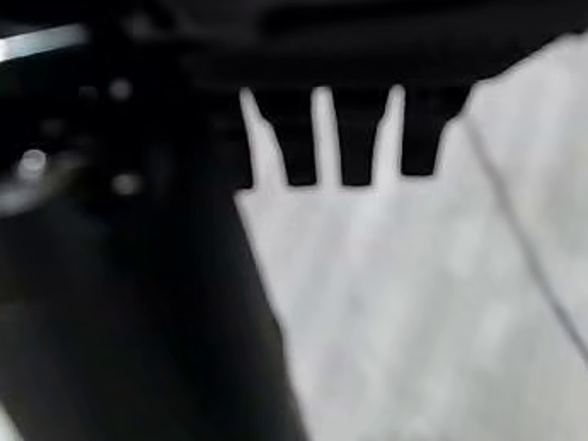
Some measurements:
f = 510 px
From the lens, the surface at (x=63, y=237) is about 6 centimeters away.
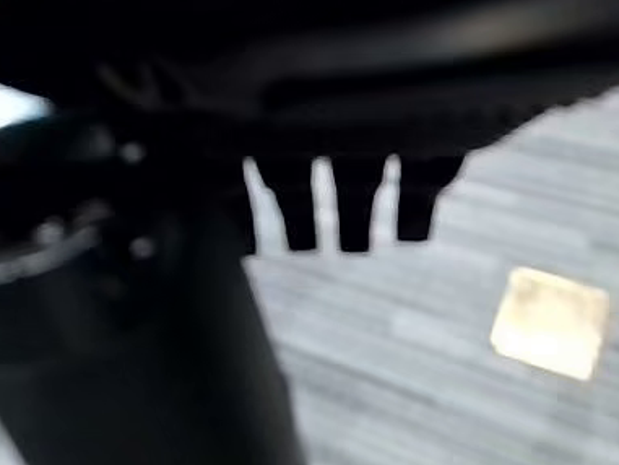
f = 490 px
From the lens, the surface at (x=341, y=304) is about 75 centimeters away.
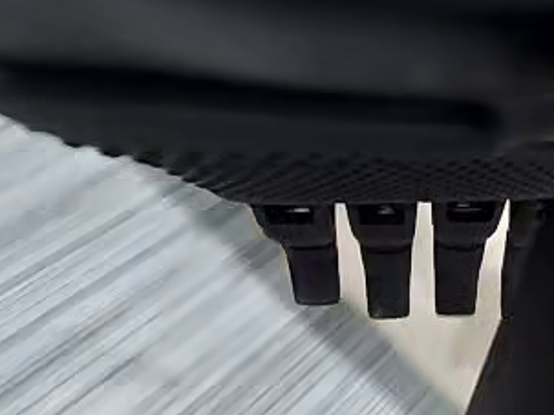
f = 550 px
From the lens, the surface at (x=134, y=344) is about 65 centimeters away.
